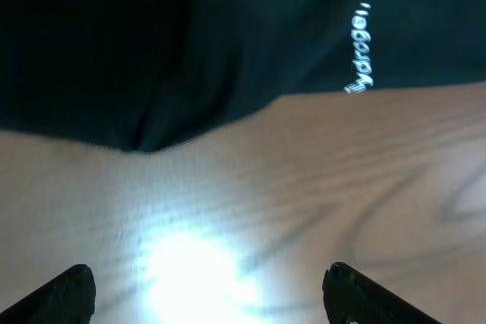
How far is it from the fingertips to the black fabric @ x=122, y=66? I need it in centimeters. No need to be exact.
12
